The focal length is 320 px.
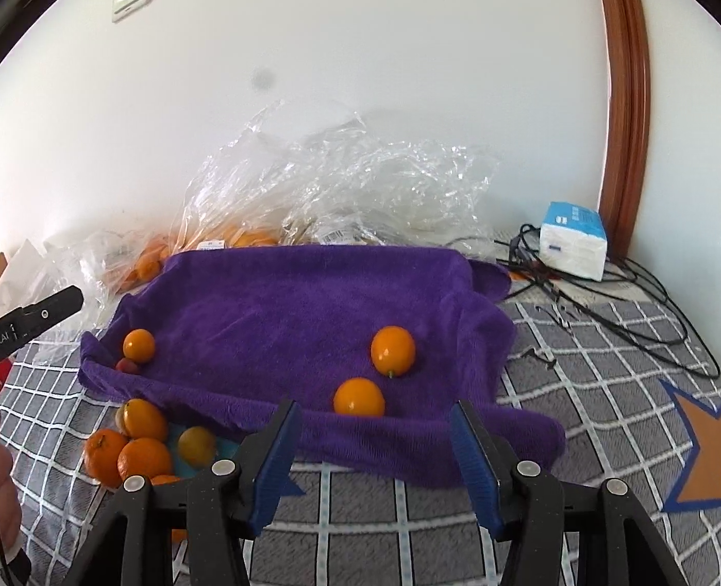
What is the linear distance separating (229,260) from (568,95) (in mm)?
552

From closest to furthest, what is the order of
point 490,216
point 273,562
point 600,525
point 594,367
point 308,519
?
1. point 600,525
2. point 273,562
3. point 308,519
4. point 594,367
5. point 490,216

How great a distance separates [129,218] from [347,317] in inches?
19.13

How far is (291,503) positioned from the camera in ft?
0.485

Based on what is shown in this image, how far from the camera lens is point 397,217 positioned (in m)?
0.390

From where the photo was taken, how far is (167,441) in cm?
17.9

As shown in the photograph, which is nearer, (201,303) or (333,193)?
(201,303)

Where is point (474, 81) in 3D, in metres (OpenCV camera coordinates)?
(0.156, -0.309, 0.360)

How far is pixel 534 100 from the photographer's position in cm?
36.3

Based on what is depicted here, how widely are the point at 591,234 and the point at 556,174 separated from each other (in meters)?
0.182

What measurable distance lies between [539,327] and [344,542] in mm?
229

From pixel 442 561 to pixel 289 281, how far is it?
293 millimetres

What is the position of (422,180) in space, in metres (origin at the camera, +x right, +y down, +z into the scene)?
(0.072, -0.137, 0.361)

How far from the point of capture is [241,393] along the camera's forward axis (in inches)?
8.44

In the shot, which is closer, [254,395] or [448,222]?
[254,395]

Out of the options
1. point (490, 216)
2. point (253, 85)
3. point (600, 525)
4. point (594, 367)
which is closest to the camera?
point (600, 525)

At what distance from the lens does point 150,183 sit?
1.427 feet

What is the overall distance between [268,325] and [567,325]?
27.8 cm

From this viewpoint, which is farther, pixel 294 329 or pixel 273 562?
pixel 294 329

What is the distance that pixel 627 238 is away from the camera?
1.320ft

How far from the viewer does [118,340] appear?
24.3cm

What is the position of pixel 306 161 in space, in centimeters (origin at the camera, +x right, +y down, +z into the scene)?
(-7.4, -17.9, 39.9)

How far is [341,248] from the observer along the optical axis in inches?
12.99
